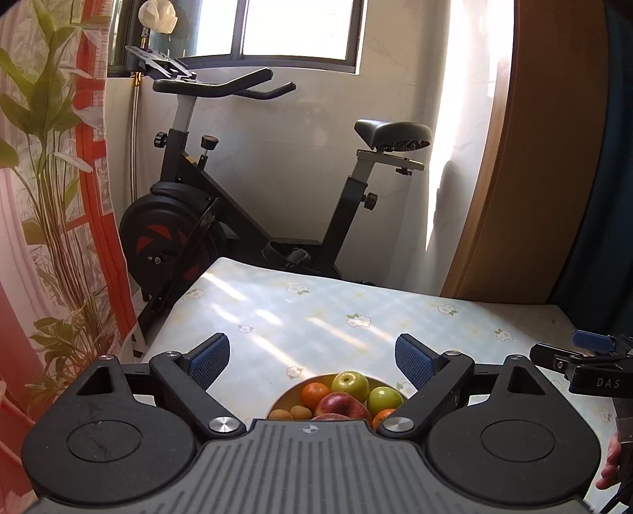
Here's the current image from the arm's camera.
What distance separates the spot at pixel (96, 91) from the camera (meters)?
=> Roughly 0.441 m.
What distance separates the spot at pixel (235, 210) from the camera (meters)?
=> Roughly 0.888 m.
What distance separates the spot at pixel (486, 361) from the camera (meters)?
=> Roughly 0.424 m.
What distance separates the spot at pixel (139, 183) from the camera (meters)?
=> Roughly 1.083 m.
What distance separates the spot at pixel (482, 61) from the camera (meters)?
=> Roughly 0.473 m.
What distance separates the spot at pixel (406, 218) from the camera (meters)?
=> Roughly 1.102 m.
